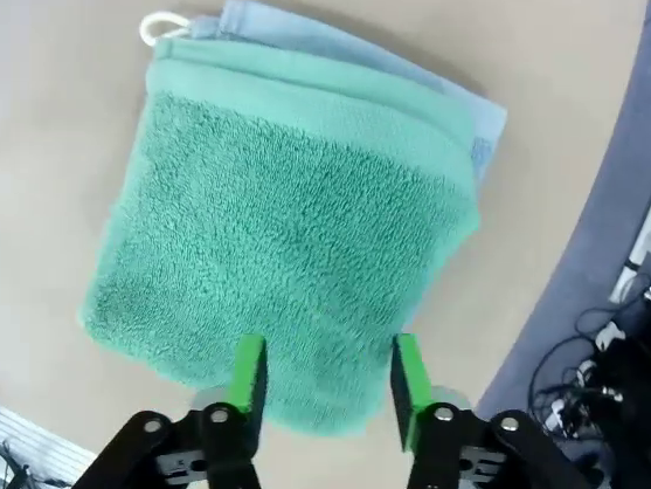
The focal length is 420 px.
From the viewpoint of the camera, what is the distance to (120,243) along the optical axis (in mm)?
204

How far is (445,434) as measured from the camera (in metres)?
0.093

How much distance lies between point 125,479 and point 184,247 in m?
0.135

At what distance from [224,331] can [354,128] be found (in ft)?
0.383

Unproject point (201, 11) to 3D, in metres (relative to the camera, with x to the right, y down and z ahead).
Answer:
(-0.070, -0.130, 0.205)

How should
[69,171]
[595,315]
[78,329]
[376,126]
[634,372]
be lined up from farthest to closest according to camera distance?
[595,315]
[634,372]
[78,329]
[69,171]
[376,126]

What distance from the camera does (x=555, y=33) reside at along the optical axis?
19.8 centimetres

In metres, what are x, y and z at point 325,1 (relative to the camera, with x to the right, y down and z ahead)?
(0.000, -0.130, 0.201)

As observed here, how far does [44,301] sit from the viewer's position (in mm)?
285

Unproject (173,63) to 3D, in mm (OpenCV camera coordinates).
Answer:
(-74, -87, 183)

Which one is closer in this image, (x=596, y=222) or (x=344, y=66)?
(x=344, y=66)

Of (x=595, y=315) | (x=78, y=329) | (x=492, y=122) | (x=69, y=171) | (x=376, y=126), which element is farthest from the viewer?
(x=595, y=315)

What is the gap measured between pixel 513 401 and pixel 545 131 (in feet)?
4.833

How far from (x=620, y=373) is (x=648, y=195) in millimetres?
591

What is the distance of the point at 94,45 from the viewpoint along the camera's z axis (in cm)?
21.3

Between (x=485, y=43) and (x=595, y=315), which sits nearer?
(x=485, y=43)

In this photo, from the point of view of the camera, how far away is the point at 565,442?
131.1cm

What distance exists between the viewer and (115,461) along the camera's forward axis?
80 mm

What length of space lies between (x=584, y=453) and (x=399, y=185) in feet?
5.775

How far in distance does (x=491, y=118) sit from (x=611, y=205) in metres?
1.205

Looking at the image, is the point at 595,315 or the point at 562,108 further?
the point at 595,315

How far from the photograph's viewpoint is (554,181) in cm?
23.1

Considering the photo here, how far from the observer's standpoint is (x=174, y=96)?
186mm
